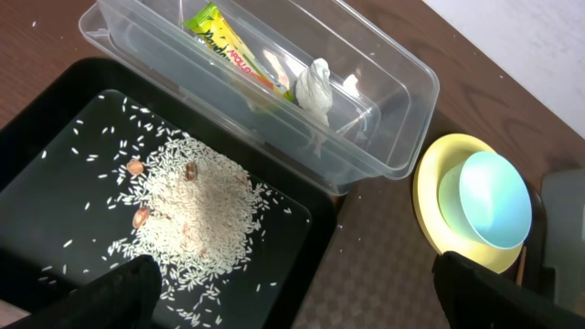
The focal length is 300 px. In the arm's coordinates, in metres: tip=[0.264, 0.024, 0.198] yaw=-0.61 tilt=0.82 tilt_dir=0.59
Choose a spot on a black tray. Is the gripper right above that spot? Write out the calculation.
Black tray: at (43, 220)
Where the gripper would land: (214, 261)
Offset right in the image ≈ -0.144 m
Offset up in the image ≈ 0.033 m
Image right, in the arm's axes = (cos(yaw), sin(yaw)) = (cos(-0.61), sin(-0.61)) = (0.820, -0.573)
Image up, in the arm's axes = (-sin(yaw), cos(yaw)) = (0.573, 0.820)
Move = offset right · image right + offset up · image up = -0.144 · (0.820, -0.573) + 0.033 · (0.573, 0.820) = (-0.099, 0.110) m
New position = tip + move = (0.264, 0.024) + (-0.099, 0.110) = (0.165, 0.134) m
Distance to move = √((-0.099)² + 0.110²) = 0.148 m
Lined up (within 0.02 m)? 0.148 ≥ 0.02, so no
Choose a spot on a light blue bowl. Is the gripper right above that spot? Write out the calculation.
Light blue bowl: at (484, 199)
Where the gripper would land: (214, 261)
Offset right in the image ≈ 0.353 m
Offset up in the image ≈ 0.082 m
Image right, in the arm's axes = (cos(yaw), sin(yaw)) = (cos(-0.61), sin(-0.61)) = (0.820, -0.573)
Image up, in the arm's axes = (-sin(yaw), cos(yaw)) = (0.573, 0.820)
Move = offset right · image right + offset up · image up = 0.353 · (0.820, -0.573) + 0.082 · (0.573, 0.820) = (0.336, -0.135) m
New position = tip + move = (0.264, 0.024) + (0.336, -0.135) = (0.600, -0.111) m
Distance to move = √(0.336² + (-0.135)²) = 0.362 m
Lined up (within 0.02 m)? 0.362 ≥ 0.02, so no
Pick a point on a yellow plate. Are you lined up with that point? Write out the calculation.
Yellow plate: at (453, 146)
Where the gripper would land: (214, 261)
Offset right in the image ≈ 0.320 m
Offset up in the image ≈ 0.158 m
Image right, in the arm's axes = (cos(yaw), sin(yaw)) = (cos(-0.61), sin(-0.61)) = (0.820, -0.573)
Image up, in the arm's axes = (-sin(yaw), cos(yaw)) = (0.573, 0.820)
Move = offset right · image right + offset up · image up = 0.320 · (0.820, -0.573) + 0.158 · (0.573, 0.820) = (0.353, -0.054) m
New position = tip + move = (0.264, 0.024) + (0.353, -0.054) = (0.617, -0.030) m
Distance to move = √(0.353² + (-0.054)²) = 0.357 m
Lined up (within 0.02 m)? 0.357 ≥ 0.02, so no
